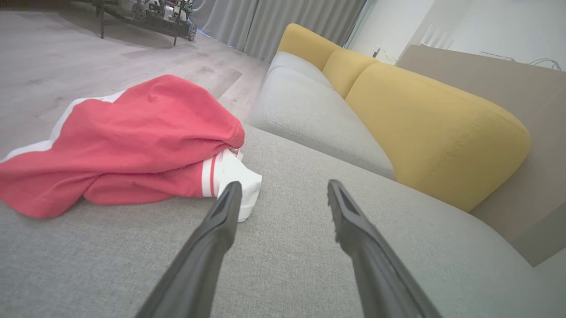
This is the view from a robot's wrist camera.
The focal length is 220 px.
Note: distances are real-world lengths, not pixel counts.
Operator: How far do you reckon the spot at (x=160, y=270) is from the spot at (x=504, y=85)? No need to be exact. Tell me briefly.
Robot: It's about 128 centimeters.
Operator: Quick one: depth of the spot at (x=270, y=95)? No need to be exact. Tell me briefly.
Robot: Close to 87 centimeters.
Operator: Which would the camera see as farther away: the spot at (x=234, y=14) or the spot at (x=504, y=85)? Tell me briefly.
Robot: It's the spot at (x=234, y=14).
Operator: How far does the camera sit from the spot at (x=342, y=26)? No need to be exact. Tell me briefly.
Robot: Roughly 302 centimeters.
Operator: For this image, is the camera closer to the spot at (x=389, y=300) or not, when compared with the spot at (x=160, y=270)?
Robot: yes
